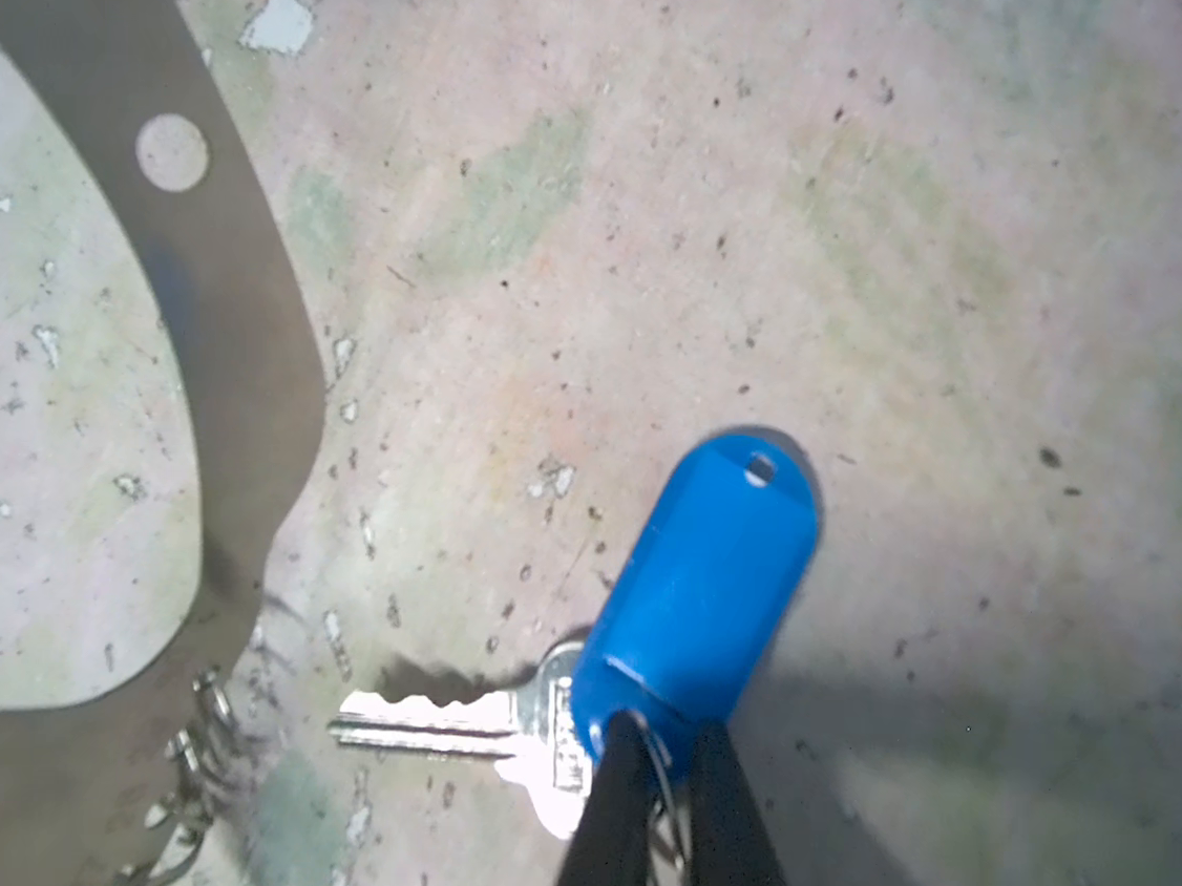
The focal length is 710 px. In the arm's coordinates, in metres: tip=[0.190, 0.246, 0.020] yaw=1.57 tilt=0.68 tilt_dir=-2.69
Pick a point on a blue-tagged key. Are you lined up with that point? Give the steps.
Blue-tagged key: pixel (698, 586)
Going straight down, the gripper lands at: (652, 757)
Error right in the picture ≈ 0.006 m
Error up in the picture ≈ 0.021 m
Picture right, in the arm's axes = (cos(yaw), sin(yaw)) = (cos(1.57), sin(1.57)) = (0.001, 1.000)
Picture up, in the arm's axes = (-sin(yaw), cos(yaw)) = (-1.000, 0.001)
Move = error right · picture right + error up · picture up = 0.006 · (0.001, 1.000) + 0.021 · (-1.000, 0.001) = (-0.021, 0.006) m
Goal = tip + move = (0.190, 0.246) + (-0.021, 0.006) = (0.169, 0.252) m
Length of the move = √((-0.021)² + 0.006²) = 0.022 m
Lined up (within 0.02 m)? 0.022 ≥ 0.02, so no
